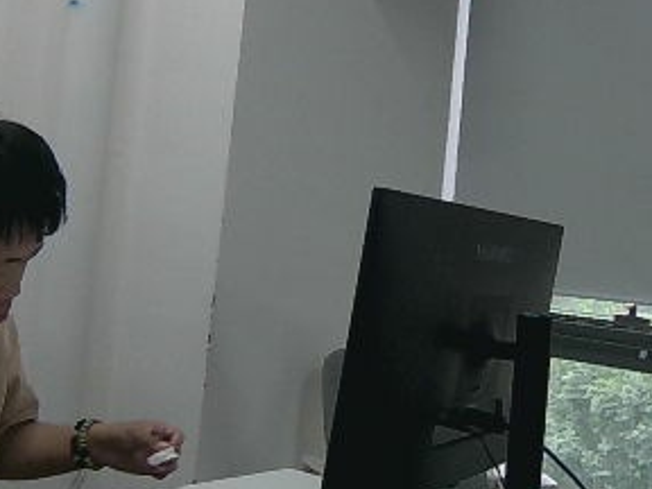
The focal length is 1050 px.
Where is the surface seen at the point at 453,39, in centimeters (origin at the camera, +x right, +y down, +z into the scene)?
(35.6, -57.1, 290.9)

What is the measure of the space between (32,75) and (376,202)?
1.738m

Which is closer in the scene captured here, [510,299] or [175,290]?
[510,299]

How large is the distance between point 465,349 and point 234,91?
4.183ft

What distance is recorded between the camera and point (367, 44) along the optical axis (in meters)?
2.626

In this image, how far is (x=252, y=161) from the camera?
235.6cm

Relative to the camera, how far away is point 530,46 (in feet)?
9.201

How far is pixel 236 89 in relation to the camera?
229.6 cm

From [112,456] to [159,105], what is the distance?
1176 millimetres

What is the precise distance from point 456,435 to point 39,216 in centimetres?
50.3

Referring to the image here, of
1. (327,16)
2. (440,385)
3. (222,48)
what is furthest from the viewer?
(327,16)

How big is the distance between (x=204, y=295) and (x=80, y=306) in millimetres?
331

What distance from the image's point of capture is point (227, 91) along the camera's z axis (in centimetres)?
230.7

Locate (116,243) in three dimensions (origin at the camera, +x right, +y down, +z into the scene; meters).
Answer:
(-0.470, -0.002, 2.462)

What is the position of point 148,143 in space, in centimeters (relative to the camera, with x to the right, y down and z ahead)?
(-39.4, -22.6, 242.6)

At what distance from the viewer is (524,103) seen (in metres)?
2.809

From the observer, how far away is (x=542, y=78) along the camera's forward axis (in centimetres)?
278.3

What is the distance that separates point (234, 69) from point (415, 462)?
4.531 feet

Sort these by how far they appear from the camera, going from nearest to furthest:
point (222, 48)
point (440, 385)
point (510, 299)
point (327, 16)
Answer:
point (440, 385) < point (510, 299) < point (222, 48) < point (327, 16)

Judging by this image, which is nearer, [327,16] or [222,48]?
[222,48]

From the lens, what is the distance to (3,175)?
1106mm

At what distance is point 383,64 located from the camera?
267.9cm

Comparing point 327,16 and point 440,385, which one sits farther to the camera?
point 327,16
